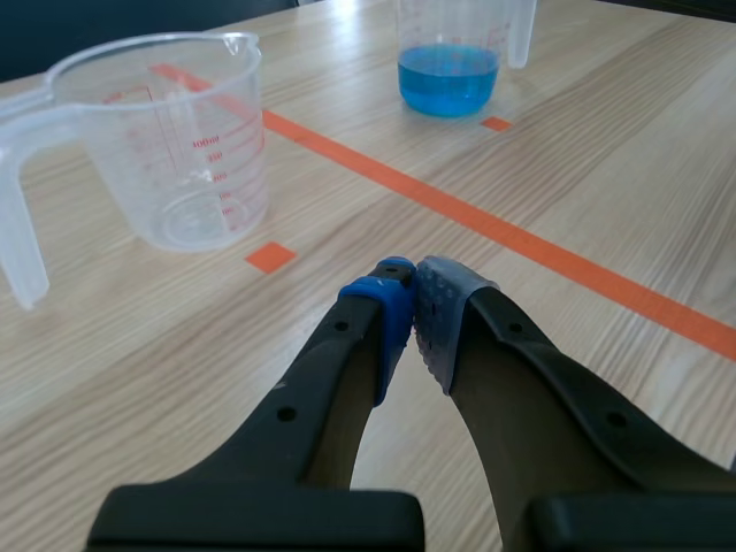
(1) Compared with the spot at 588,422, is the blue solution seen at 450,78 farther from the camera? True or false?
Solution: True
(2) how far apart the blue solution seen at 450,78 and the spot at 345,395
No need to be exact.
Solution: 30 centimeters
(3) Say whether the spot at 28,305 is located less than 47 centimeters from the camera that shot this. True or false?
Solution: True
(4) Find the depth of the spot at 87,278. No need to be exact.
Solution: 23 centimeters
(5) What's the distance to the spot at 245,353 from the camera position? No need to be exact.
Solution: 19 centimeters
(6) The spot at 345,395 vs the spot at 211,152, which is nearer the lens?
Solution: The spot at 345,395
